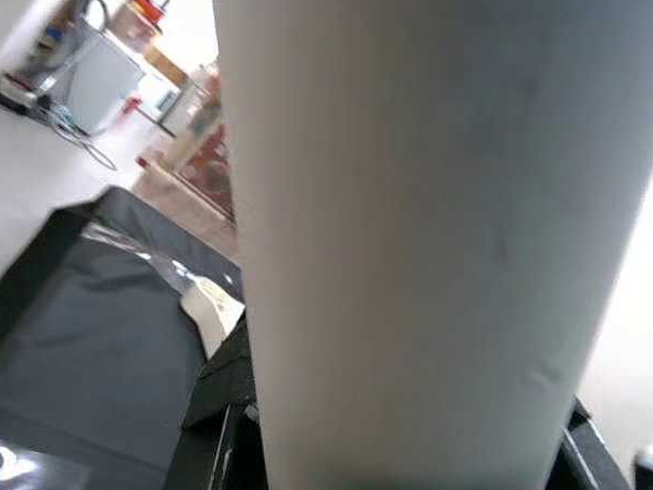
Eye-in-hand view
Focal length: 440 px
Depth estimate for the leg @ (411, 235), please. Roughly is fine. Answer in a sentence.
The distance between the lens and the leg @ (411, 235) is 4 cm.
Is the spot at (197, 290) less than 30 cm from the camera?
No
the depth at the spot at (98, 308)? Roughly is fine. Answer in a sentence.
Relative to the camera, the spot at (98, 308) sits at a depth of 42 cm.
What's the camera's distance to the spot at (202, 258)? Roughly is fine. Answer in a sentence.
The distance between the lens and the spot at (202, 258) is 75 cm.
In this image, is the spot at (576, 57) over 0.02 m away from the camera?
Yes
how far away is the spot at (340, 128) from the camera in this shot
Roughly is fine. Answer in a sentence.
The spot at (340, 128) is at a depth of 4 cm.
